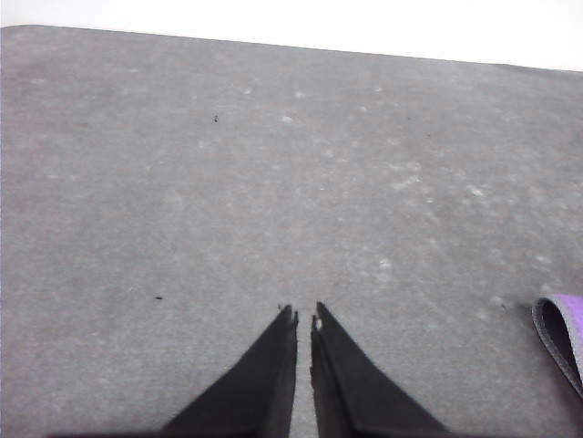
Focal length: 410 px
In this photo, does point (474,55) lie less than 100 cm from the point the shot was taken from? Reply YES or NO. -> YES
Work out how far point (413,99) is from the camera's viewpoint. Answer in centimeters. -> 56.1 cm
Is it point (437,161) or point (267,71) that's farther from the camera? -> point (267,71)
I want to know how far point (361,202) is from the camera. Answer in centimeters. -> 36.0 cm
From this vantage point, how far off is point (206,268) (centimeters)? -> 27.8 cm
